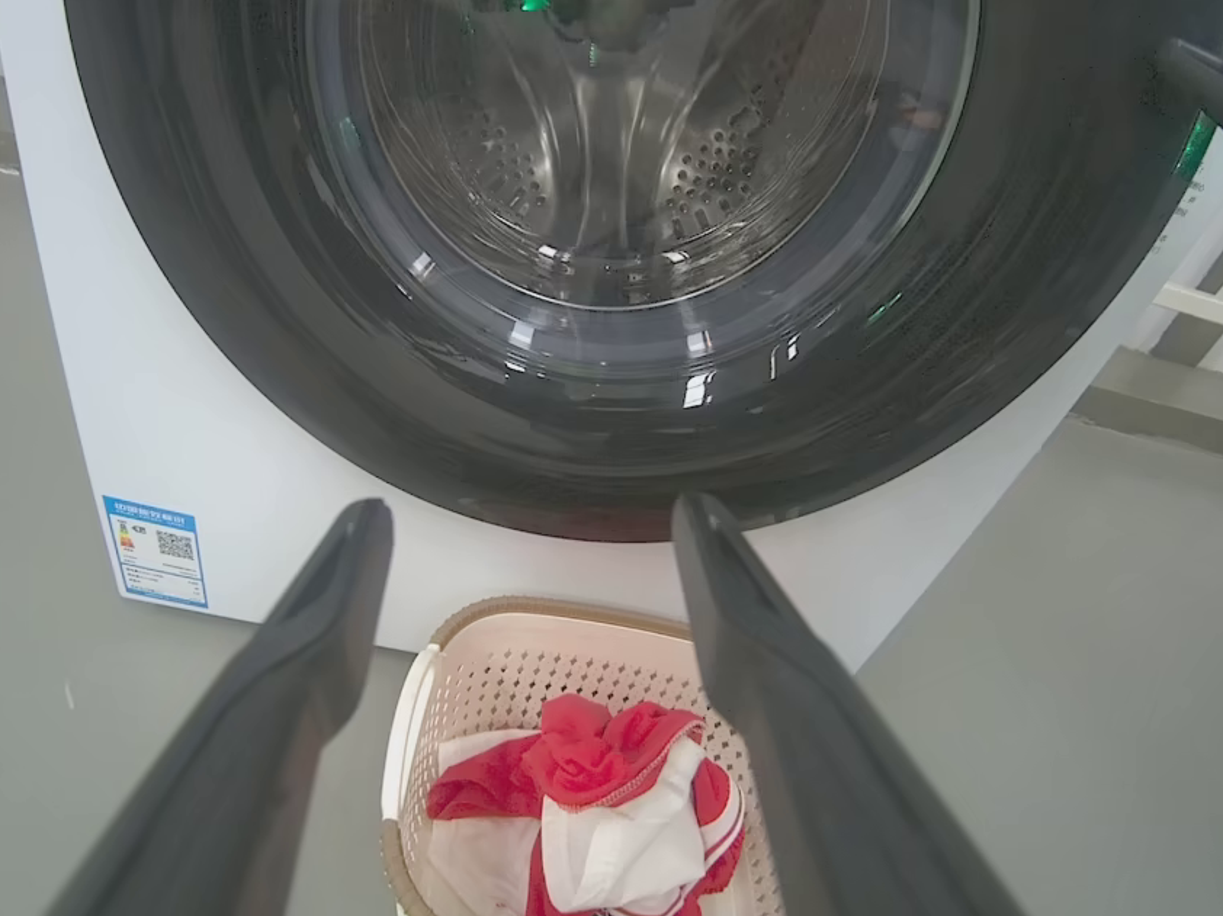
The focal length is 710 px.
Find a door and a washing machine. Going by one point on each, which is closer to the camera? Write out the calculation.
Door: at (1055, 257), depth ≈ 31.5 cm
Washing machine: at (180, 402), depth ≈ 44.5 cm
Compare the depths: 31.5 < 44.5
Answer: door
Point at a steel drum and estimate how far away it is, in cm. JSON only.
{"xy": [616, 144], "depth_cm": 36.9}
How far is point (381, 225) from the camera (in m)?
0.378
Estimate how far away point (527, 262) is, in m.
0.405
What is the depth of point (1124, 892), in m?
0.545
